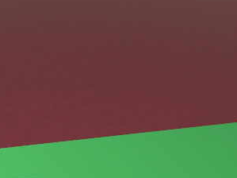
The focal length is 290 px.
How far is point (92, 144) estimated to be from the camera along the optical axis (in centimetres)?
40.9

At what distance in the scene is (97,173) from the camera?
0.364 meters

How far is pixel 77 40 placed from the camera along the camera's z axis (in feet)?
9.423

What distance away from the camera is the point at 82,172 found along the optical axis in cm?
36.6

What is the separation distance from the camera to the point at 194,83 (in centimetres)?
225.0

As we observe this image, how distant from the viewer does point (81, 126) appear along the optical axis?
1.822 m

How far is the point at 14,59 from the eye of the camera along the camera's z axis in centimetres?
252.2

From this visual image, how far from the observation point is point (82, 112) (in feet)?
6.373
